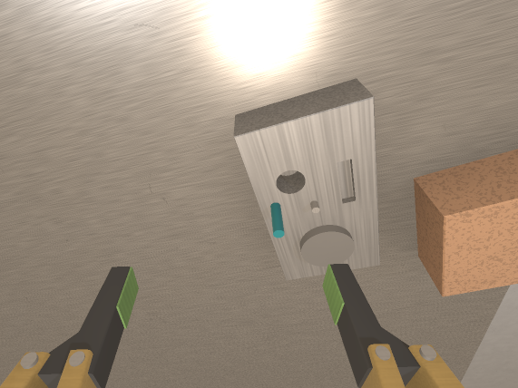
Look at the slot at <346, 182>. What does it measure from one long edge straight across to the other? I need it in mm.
8
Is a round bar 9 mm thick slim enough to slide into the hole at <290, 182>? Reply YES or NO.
YES
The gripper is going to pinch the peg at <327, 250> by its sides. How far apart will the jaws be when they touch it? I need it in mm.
34
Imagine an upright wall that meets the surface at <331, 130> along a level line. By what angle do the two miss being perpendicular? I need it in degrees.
0
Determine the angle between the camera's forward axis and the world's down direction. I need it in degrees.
38
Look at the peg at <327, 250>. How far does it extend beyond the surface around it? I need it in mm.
6
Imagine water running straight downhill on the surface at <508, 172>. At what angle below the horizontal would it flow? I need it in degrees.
90
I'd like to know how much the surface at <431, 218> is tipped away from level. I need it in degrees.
90
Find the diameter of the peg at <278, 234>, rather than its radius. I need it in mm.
6
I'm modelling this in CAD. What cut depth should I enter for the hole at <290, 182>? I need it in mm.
19
